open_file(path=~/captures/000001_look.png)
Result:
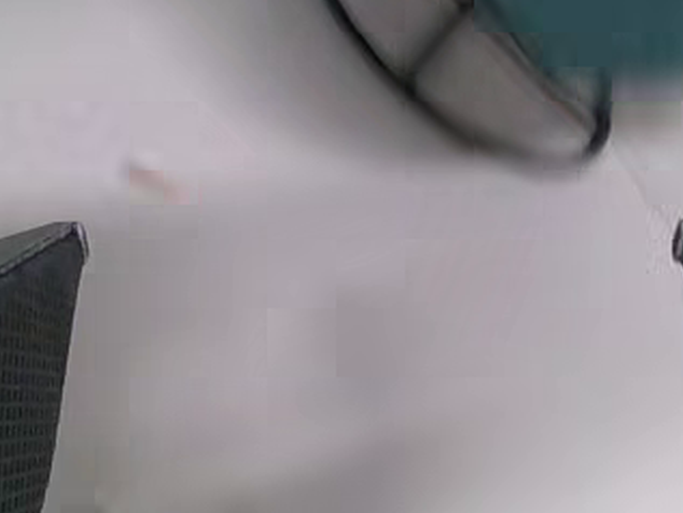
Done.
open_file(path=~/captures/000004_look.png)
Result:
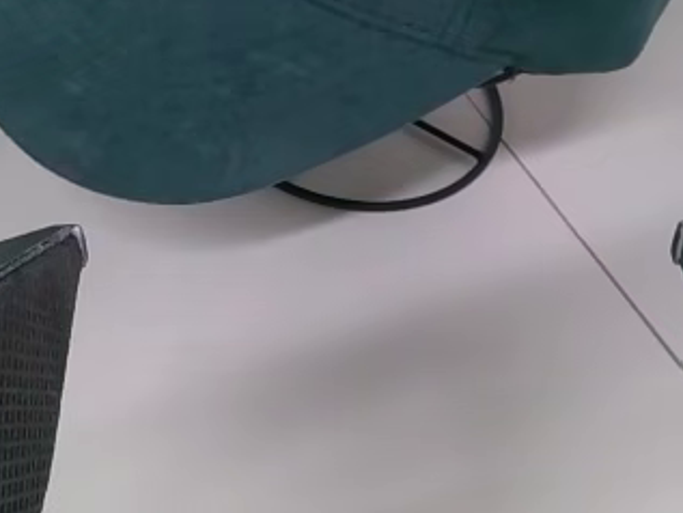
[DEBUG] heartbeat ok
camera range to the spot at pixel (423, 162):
33.0 centimetres.
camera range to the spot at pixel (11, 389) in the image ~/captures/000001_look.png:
7.7 centimetres.
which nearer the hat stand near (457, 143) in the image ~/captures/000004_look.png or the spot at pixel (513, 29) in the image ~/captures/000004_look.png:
The spot at pixel (513, 29) in the image ~/captures/000004_look.png.
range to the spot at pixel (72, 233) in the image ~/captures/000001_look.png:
9.5 centimetres.
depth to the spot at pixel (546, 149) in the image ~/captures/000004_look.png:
34.5 centimetres.
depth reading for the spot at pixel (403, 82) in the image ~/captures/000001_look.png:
24.1 centimetres.
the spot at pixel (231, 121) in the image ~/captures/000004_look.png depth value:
23.5 centimetres.
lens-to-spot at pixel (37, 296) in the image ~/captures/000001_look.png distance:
8.5 centimetres.
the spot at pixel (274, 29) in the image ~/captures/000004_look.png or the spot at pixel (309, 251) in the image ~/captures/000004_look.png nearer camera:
The spot at pixel (274, 29) in the image ~/captures/000004_look.png.
